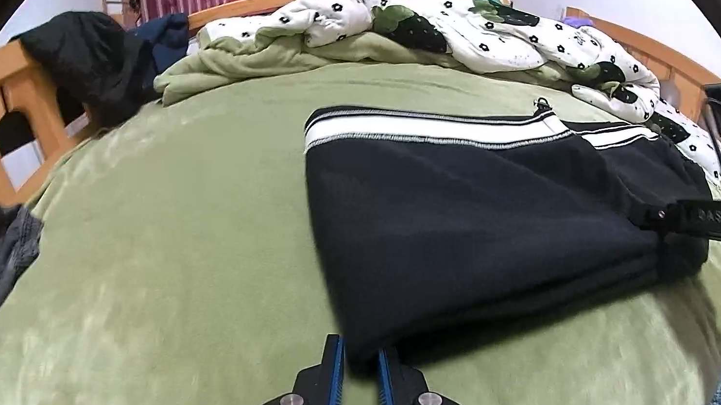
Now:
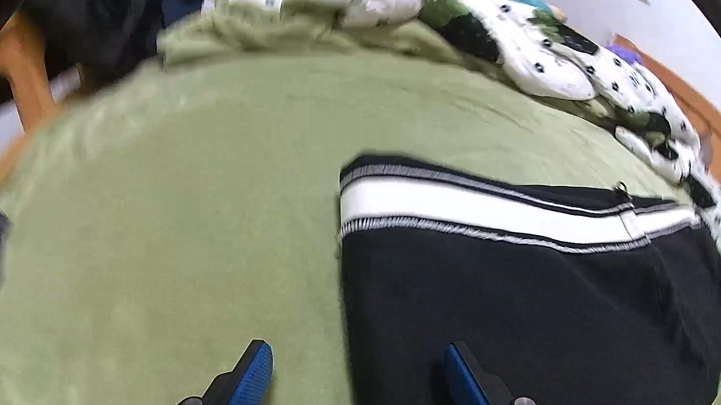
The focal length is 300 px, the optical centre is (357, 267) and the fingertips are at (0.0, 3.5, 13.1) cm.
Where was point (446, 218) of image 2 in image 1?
[376, 132]
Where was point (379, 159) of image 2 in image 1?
[327, 110]
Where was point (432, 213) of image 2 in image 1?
[365, 131]
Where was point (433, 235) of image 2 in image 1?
[367, 142]
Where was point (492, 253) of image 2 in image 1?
[425, 154]
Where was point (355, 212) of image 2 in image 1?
[311, 137]
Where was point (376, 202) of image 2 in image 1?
[324, 129]
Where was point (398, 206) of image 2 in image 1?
[339, 129]
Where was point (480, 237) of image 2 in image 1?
[404, 140]
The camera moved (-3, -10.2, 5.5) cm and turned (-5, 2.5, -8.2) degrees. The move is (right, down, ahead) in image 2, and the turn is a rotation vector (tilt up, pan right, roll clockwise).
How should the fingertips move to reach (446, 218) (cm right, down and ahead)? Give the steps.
In image 1: (376, 132)
Lens distortion: too large to triangulate
Depth ≈ 16.7 cm
Right of the camera ≈ 5.1 cm
Down from the camera ≈ -2.8 cm
From the fingertips = (right, down, depth) − fingertips = (5.1, -2.8, 16.7) − (0.0, 3.5, 13.1) = (5.1, -6.3, 3.6) cm
If I closed now, would that point be between the fingertips? no
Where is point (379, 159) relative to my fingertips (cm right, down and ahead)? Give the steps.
In image 1: (327, 110)
Lens distortion: too large to triangulate
Depth ≈ 17.8 cm
Right of the camera ≈ 1.4 cm
Down from the camera ≈ -6.8 cm
From the fingertips = (right, down, depth) − fingertips = (1.4, -6.8, 17.8) − (0.0, 3.5, 13.1) = (1.4, -10.3, 4.7) cm
If I closed now, would that point be between the fingertips? no
